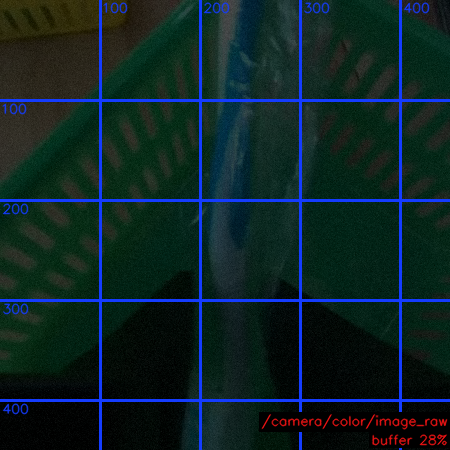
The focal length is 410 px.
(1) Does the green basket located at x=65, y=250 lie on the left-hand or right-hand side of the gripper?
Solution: left
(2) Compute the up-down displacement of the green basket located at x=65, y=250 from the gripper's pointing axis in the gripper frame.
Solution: up 0.009 metres
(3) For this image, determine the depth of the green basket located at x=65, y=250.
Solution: approx. 0.118 metres
